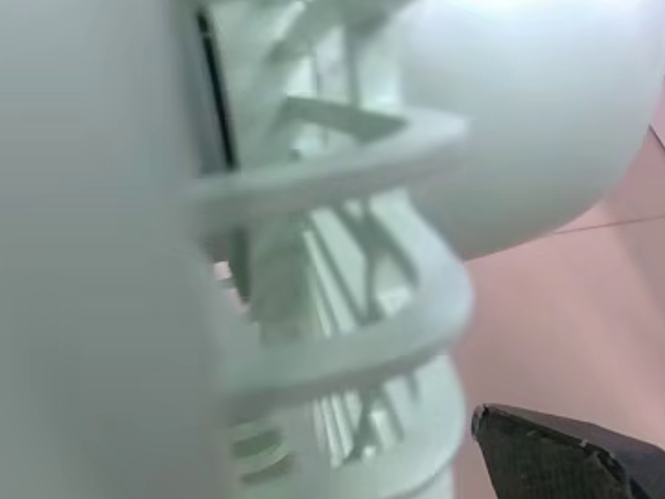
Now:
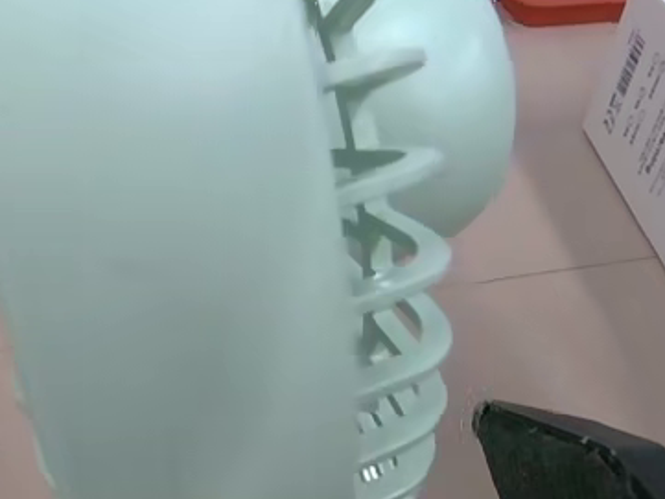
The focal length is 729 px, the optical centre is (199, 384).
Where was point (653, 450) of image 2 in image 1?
on the gripper
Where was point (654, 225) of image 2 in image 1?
out of view
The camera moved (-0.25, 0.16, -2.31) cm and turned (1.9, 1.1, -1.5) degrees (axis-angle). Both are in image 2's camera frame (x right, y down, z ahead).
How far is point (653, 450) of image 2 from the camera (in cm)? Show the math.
Same point in image 1: it moves with the camera, so can't triangulate
Estimated depth ~ 7.3 cm
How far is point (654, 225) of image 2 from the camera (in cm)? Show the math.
Same point in image 1: out of view, so can't triangulate
Estimated depth ~ 34.1 cm
